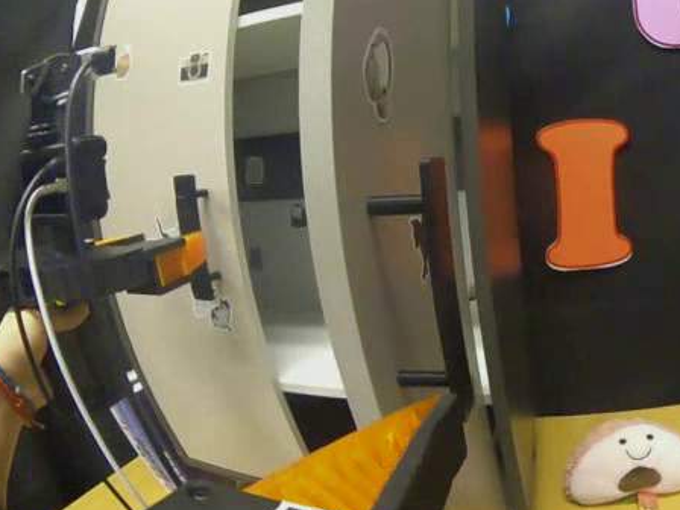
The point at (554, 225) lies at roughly 77.1 cm from the camera.
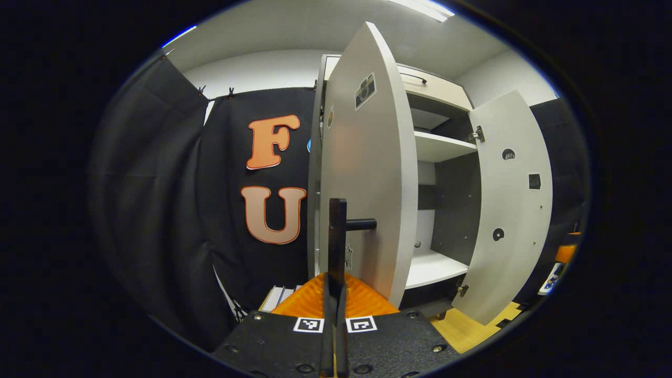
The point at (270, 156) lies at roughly 74.6 cm from the camera.
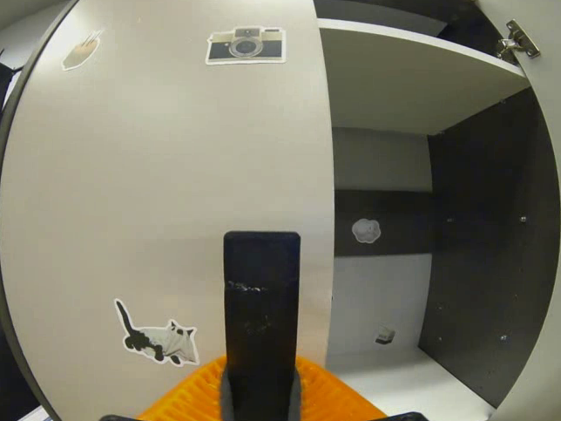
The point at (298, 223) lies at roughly 14.9 cm from the camera.
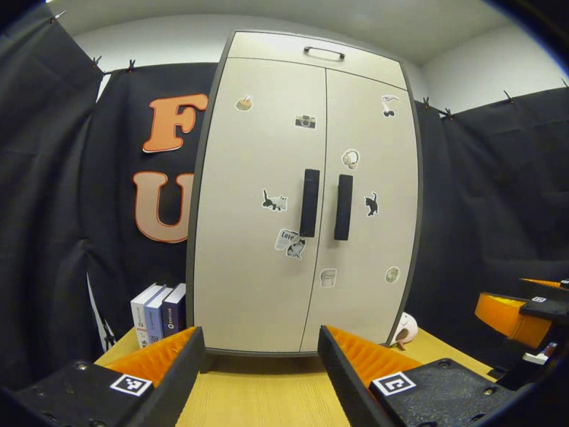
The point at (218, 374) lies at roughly 48.2 cm from the camera.
